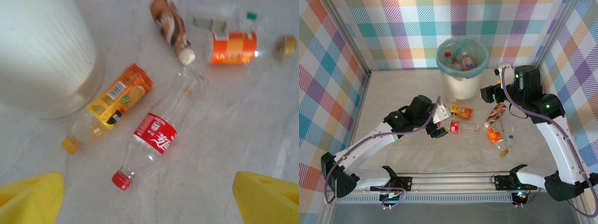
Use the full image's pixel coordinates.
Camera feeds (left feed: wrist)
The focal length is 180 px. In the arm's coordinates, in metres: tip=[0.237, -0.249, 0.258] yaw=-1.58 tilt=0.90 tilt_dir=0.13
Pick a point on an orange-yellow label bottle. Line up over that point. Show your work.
Orange-yellow label bottle: at (119, 103)
Spot straight below the gripper: (173, 193)
Gap right in the picture ~ -0.082 m
Gap up in the picture ~ 0.148 m
Picture right, in the arm's axes = (cos(yaw), sin(yaw)) = (cos(-1.58), sin(-1.58)) = (-0.009, -1.000)
Picture up, in the arm's axes = (-sin(yaw), cos(yaw)) = (1.000, -0.009)
Move = gap right * picture right + gap up * picture up = -0.082 * (-0.009, -1.000) + 0.148 * (1.000, -0.009) = (0.149, 0.081) m
Target = tip + move = (0.237, -0.249) + (0.149, 0.081) = (0.386, -0.168) m
Distance to move = sqrt(0.149**2 + 0.081**2) = 0.170 m
Already lined up (within 0.02 m)? 0.170 >= 0.02, so no
